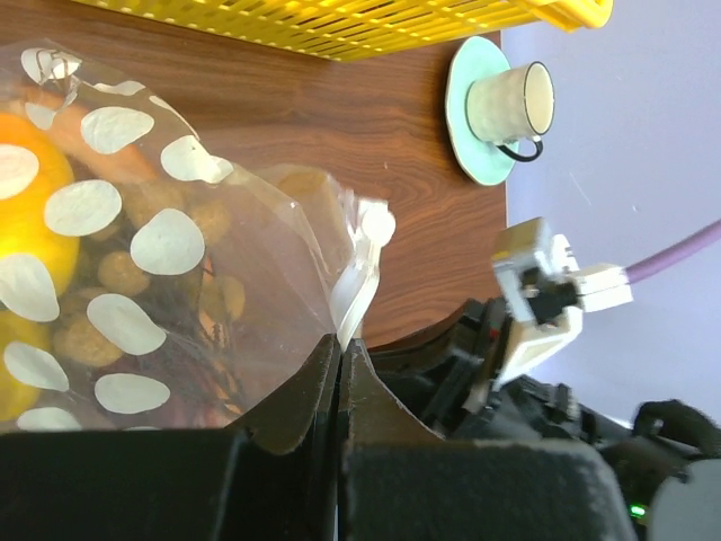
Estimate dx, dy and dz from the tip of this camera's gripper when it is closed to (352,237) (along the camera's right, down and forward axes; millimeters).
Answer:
(2, -40, 33)

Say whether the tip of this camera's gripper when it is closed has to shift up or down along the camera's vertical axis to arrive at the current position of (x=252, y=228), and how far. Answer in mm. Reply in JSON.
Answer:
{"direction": "up", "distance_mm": 47}

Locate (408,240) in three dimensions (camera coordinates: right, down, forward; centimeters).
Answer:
(4.9, -4.1, 53.7)

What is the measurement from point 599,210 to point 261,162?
519mm

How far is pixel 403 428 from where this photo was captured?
0.080 m

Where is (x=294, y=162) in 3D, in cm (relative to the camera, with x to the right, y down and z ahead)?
(-6.9, -10.4, 41.1)

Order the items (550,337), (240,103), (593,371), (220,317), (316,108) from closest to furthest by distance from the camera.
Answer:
(550,337)
(220,317)
(240,103)
(316,108)
(593,371)

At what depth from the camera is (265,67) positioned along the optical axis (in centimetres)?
38.3

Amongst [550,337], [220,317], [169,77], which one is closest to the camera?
[550,337]

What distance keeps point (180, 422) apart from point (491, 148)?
55.9 cm

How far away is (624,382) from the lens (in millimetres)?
671

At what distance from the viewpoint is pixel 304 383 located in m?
0.104

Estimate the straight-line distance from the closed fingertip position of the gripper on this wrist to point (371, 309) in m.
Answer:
0.351

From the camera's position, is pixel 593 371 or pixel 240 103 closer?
pixel 240 103

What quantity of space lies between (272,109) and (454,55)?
312 mm

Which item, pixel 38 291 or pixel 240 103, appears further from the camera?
pixel 240 103

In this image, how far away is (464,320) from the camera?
9.46 inches

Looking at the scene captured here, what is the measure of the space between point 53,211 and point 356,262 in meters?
0.164

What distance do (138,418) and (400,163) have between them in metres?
0.393

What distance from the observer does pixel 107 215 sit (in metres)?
0.225

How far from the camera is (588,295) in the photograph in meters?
0.177

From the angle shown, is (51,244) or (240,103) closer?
(51,244)

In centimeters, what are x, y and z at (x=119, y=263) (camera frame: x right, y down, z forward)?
(-12.5, -0.6, 22.0)

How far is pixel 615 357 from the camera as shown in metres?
0.676

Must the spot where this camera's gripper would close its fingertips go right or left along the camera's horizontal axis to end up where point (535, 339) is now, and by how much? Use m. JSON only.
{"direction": "right", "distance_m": 0.086}

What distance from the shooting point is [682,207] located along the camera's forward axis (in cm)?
58.2
